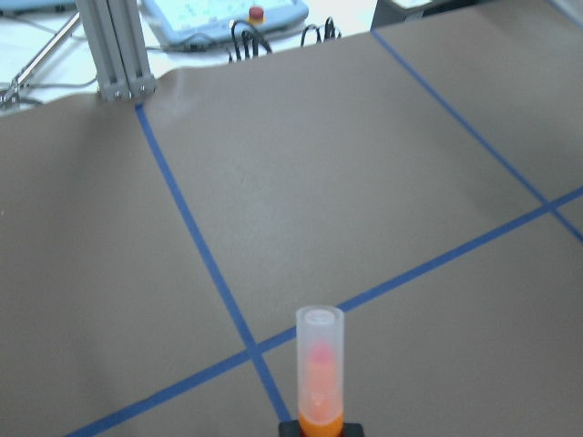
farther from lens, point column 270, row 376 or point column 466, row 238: Point column 466, row 238
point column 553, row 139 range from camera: 57.3 cm
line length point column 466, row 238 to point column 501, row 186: 10.1 cm
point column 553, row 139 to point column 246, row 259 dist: 45.2 cm
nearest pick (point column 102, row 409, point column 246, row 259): Point column 102, row 409
